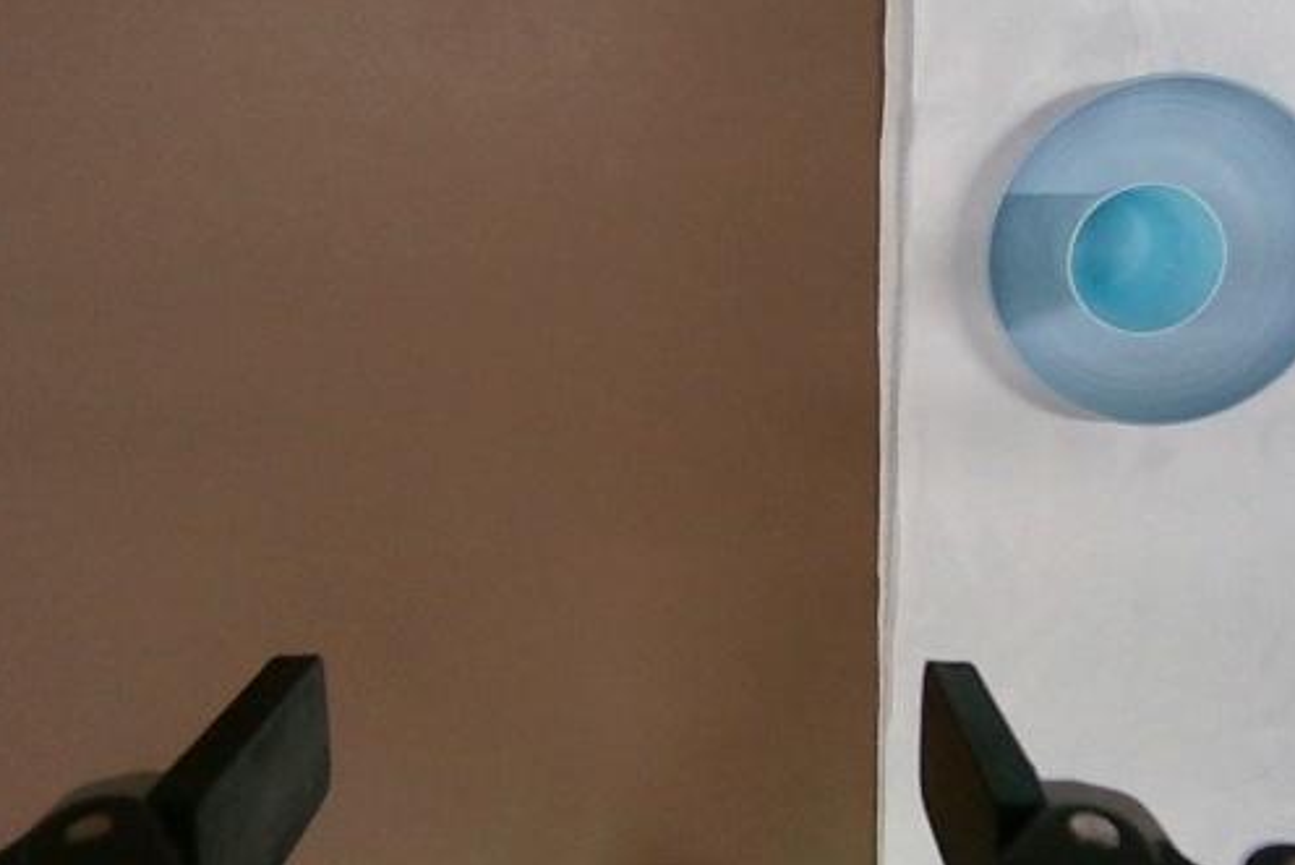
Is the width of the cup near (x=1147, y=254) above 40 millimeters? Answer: yes
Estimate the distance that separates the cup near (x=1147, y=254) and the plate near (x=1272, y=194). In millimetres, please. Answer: 75 millimeters
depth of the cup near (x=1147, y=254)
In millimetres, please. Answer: 575 millimeters
